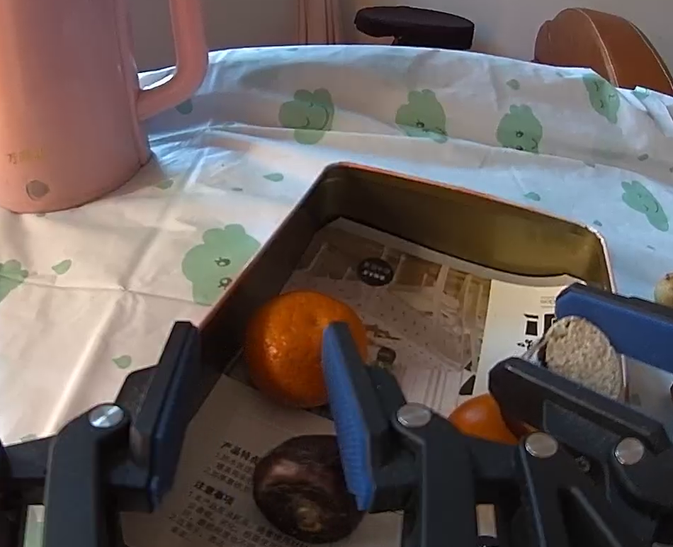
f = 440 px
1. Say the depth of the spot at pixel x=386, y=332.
Close to 195 mm.
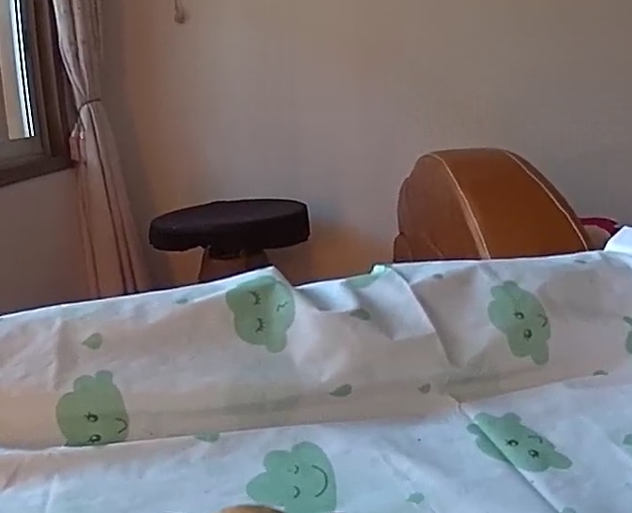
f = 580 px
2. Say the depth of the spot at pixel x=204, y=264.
Close to 2111 mm.
